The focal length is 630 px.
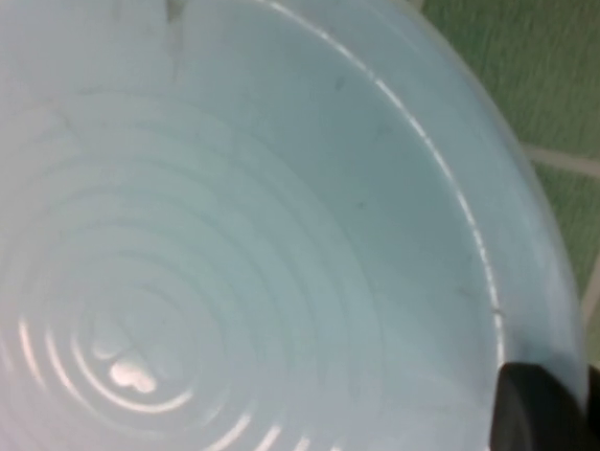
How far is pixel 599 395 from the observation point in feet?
0.33

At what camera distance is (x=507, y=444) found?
4.11 inches

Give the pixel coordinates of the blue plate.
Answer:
[228, 238]

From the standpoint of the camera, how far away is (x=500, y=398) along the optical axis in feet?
0.37

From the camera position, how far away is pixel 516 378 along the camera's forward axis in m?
0.10

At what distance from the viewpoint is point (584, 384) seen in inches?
4.06

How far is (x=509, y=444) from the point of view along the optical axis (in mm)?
103

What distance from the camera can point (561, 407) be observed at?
94mm

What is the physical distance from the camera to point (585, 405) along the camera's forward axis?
0.10 m
